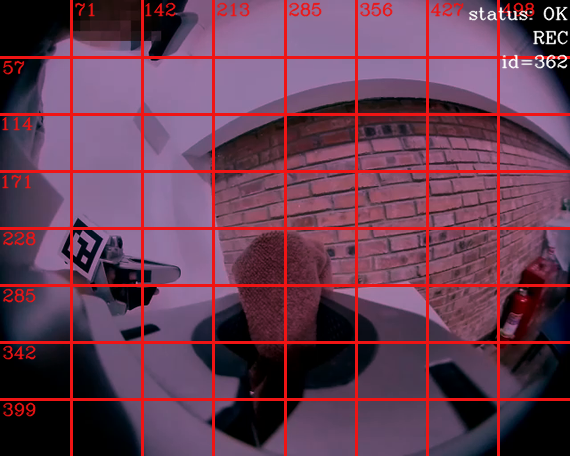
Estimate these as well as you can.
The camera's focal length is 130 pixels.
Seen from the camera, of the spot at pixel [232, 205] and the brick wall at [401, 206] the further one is the spot at pixel [232, 205].
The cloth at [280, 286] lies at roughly 0.070 m from the camera.
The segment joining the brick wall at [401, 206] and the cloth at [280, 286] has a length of 0.519 m.
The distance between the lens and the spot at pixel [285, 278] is 0.071 m.
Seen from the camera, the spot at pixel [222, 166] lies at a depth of 0.601 m.
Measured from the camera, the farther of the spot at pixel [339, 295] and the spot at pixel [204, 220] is the spot at pixel [204, 220].
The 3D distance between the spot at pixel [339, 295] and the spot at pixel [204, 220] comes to 0.663 m.
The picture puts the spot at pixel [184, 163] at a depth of 0.505 m.
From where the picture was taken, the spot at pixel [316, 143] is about 0.459 m away.
